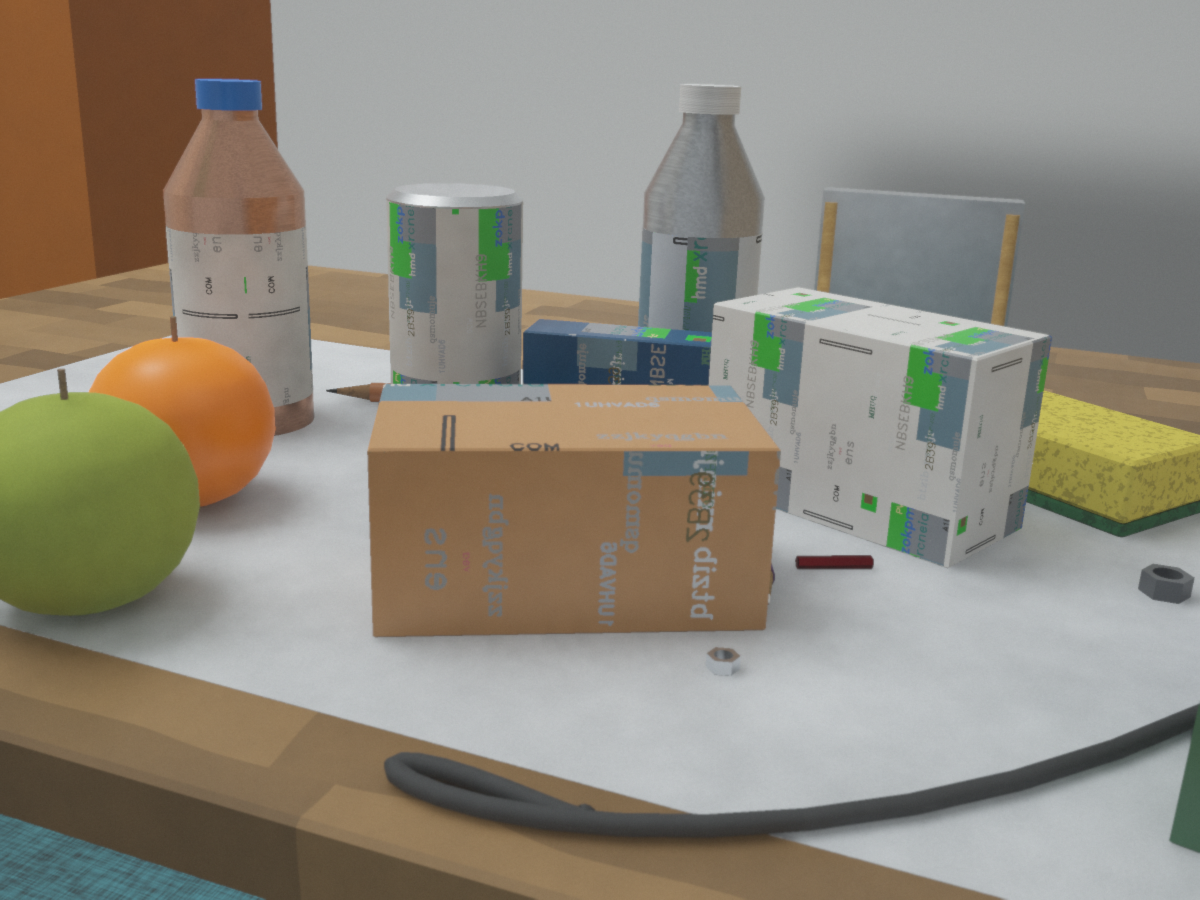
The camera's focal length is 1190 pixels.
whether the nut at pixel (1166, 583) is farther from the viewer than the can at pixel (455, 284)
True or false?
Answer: False.
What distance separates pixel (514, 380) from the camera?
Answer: 59.8 centimeters.
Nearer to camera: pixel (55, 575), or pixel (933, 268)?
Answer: I'd say pixel (55, 575).
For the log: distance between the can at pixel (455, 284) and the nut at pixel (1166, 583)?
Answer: Approximately 32.9 centimeters.
